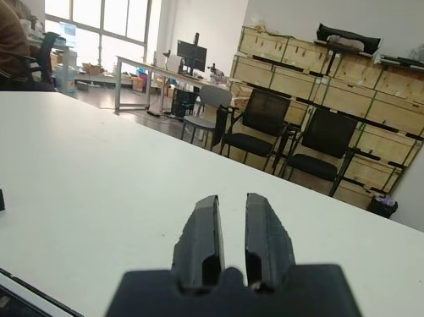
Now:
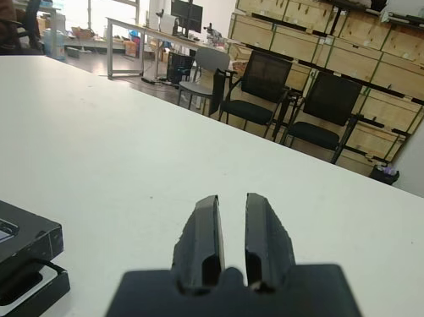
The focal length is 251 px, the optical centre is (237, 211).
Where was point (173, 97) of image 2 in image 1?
[177, 129]
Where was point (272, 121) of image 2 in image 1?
[272, 153]
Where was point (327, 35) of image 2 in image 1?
[323, 75]
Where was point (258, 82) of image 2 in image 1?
[258, 117]
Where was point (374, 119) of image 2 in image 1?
[370, 152]
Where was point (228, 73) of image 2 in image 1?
[230, 109]
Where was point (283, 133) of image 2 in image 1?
[282, 164]
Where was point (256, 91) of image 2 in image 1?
[257, 125]
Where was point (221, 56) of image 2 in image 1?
[223, 93]
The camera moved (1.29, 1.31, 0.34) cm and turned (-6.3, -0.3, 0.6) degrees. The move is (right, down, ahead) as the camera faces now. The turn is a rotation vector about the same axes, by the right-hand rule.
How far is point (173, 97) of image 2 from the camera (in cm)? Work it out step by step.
Match in image 1: (177, 129)
Lens distortion: small
With the camera's turn undone = (177, 129) rotated by (6.3, 0.3, -0.6) degrees = (175, 98)
Disparity in x = 175 − 173 = 2 px, too small to triangulate
Estimated depth ≈ 323.6 cm
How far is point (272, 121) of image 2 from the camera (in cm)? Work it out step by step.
Match in image 1: (272, 153)
Lens distortion: small
With the camera's turn undone = (272, 153) rotated by (6.3, 0.3, -0.6) degrees = (274, 123)
Disparity in x = 274 − 272 = 2 px, too small to triangulate
Estimated depth ≈ 259.2 cm
